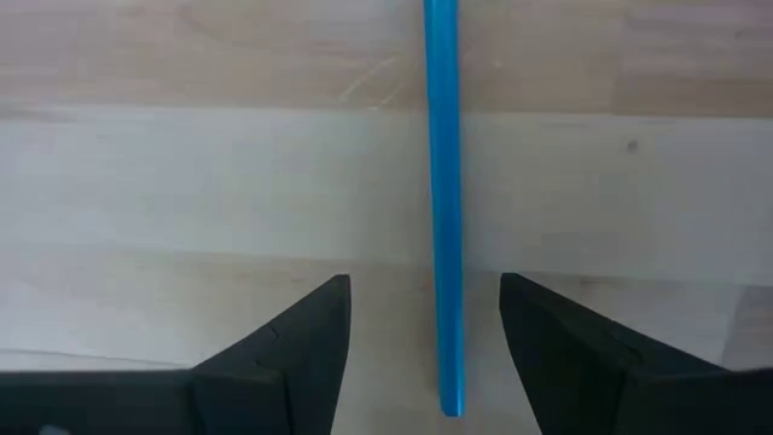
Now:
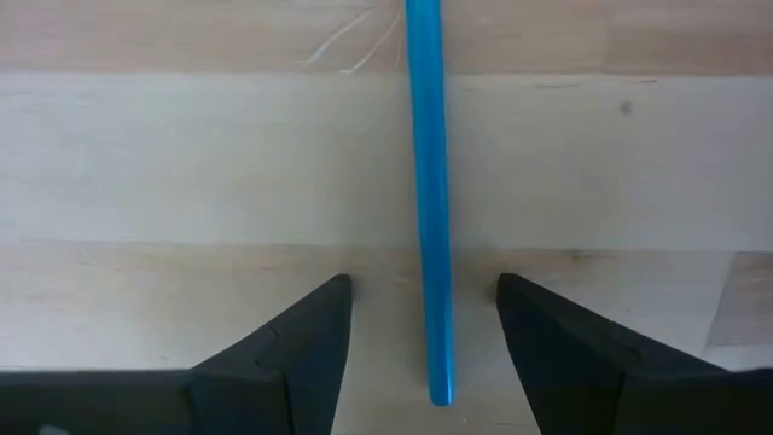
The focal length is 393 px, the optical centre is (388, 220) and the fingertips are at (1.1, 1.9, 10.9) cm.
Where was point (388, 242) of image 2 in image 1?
[405, 259]
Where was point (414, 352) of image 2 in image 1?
[427, 364]
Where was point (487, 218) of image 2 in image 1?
[499, 241]
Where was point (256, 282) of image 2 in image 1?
[284, 291]
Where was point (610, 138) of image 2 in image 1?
[618, 172]
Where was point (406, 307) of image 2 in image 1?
[421, 321]
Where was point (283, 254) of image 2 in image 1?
[311, 267]
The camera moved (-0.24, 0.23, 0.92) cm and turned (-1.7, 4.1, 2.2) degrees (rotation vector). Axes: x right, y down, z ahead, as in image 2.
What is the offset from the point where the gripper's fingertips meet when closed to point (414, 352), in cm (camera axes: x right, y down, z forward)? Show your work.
Same point in image 1: (427, 364)
Lens distortion: small
With the camera's turn undone = (427, 364) rotated by (1.7, -4.1, -2.2) degrees = (404, 349)
Disparity in x = 404 - 414 = -10 px
Pixels from centre = 404 - 388 = 16 px
Depth = (focal length * move right - pixels from centre * move ahead) / disparity = (393 * (-0.24) - 16 * 0.92) / (-10) = (-94.32 - 14.72) / (-10) = -109.04 / (-10) = 10.9 cm
Right of the camera = (x - centre x) * depth / focal length = (414 - 388) * 10.9 / 393 = 0.7 cm
Down from the camera = (y - centre y) * depth / focal length = (352 - 220) * 10.9 / 393 = 3.7 cm
From the fingertips = (right, down, depth) - fingertips = (0.7, 3.7, 10.9) - (1.1, 1.9, 10.9) = (-0.4, 1.8, 0.0) cm
Between the fingers? maybe
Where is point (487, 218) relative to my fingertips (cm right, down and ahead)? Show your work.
Same point in image 1: (499, 241)
Lens distortion: small
With the camera's turn undone = (499, 241) rotated by (1.7, -4.1, -2.2) degrees = (470, 225)
Disparity in x = 470 - 487 = -17 px
Pixels from centre = 470 - 388 = 82 px
Depth = (focal length * move right - pixels from centre * move ahead) / disparity = (393 * (-0.24) - 82 * 0.92) / (-17) = (-94.32 - 75.44) / (-17) = -169.76 / (-17) = 10.0 cm
Right of the camera = (x - centre x) * depth / focal length = (487 - 388) * 10.0 / 393 = 2.5 cm
Down from the camera = (y - centre y) * depth / focal length = (218 - 220) * 10.0 / 393 = -0.1 cm
From the fingertips = (right, down, depth) - fingertips = (2.5, -0.1, 10.0) - (1.1, 1.9, 10.9) = (1.4, -2.0, -0.9) cm
Between the fingers? no
